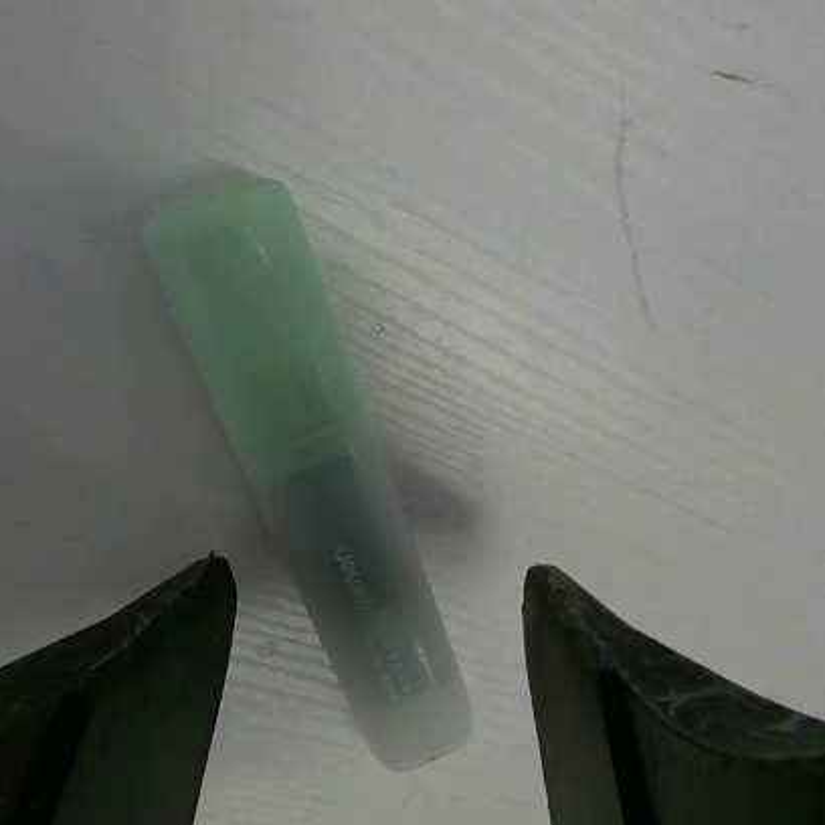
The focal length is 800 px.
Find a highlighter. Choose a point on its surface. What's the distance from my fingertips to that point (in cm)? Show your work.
Where the fingertips would meet: pixel (374, 582), depth ≈ 14.9 cm
Highlighter: pixel (231, 257), depth ≈ 12.1 cm
Ahead = object depth - fingertip depth = 12.1 - 14.9 = -2.8 cm
Right of the fingertips ≈ -2.1 cm
Down from the fingertips ≈ -5.3 cm
Straight-line distance = √(ahead² + right² + down²) = √((-2.8)² + (-2.1)² + (-5.3)²) = 6.4 cm
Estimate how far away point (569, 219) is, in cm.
14.7
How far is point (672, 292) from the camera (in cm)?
15.7
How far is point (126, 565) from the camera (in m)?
0.148
